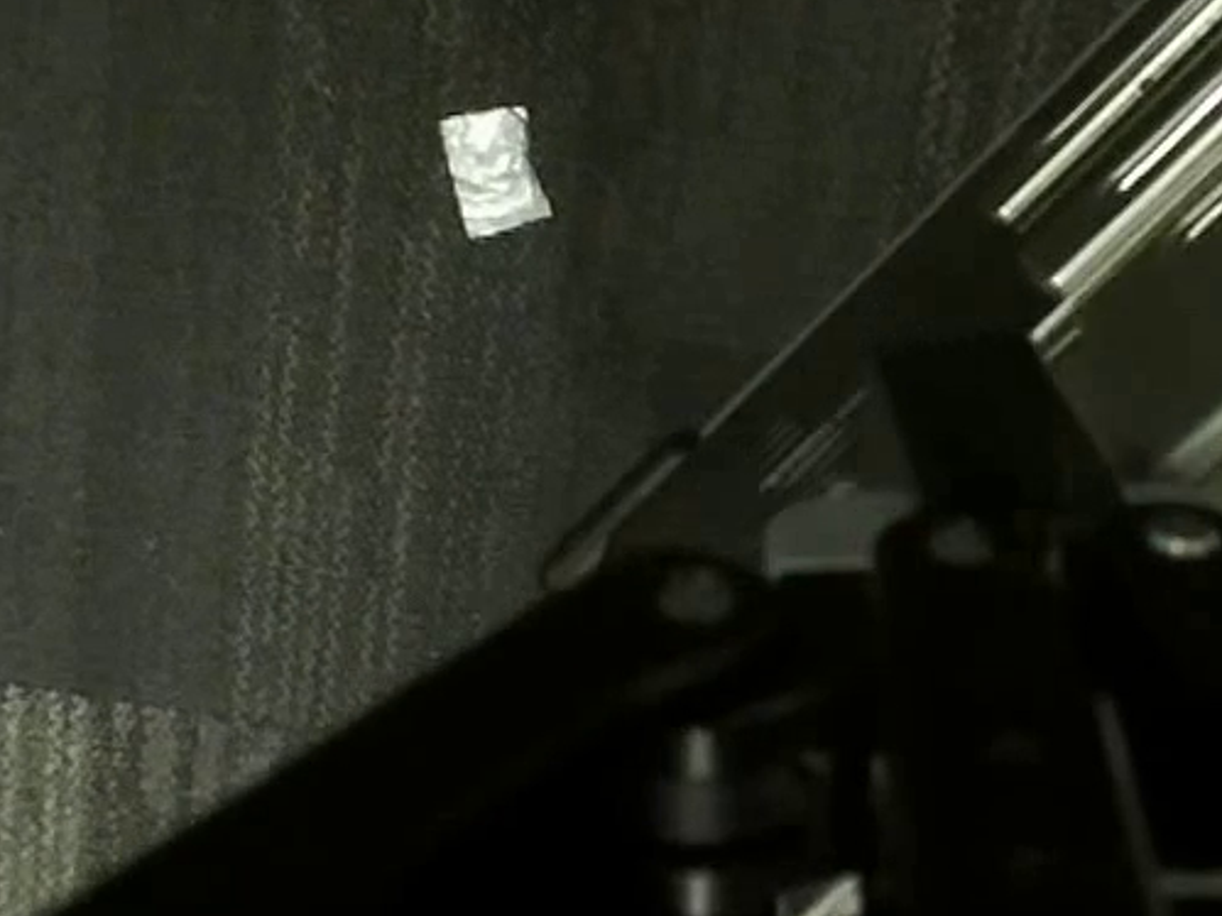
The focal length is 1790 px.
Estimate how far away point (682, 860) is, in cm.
11.8
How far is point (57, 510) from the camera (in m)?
1.06
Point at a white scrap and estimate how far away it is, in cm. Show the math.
Position in the image: (495, 177)
Edges: (479, 112), (510, 231)
Apparent size = √((510 − 479)² + (231 − 112)²) = 123 px
Actual size ≈ 6.7 cm
Depth = focal length × actual size ÷ apparent size = 1790 × 6.7 ÷ 123 = 97.5 cm
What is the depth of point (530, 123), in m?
0.98
